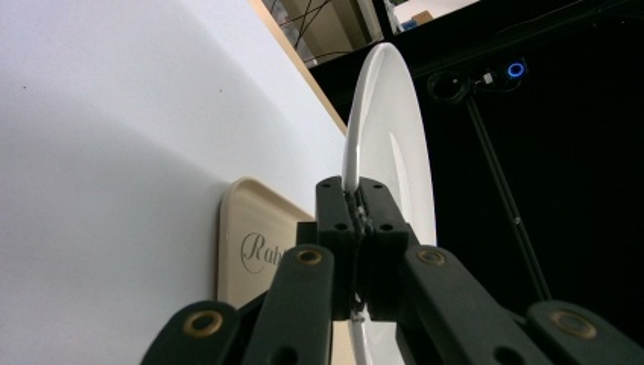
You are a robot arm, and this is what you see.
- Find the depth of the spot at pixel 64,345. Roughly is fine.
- 121 mm
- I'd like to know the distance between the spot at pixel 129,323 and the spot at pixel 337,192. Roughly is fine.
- 113 mm
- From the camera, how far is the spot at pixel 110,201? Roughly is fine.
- 152 mm
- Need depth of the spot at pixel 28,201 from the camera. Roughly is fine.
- 122 mm
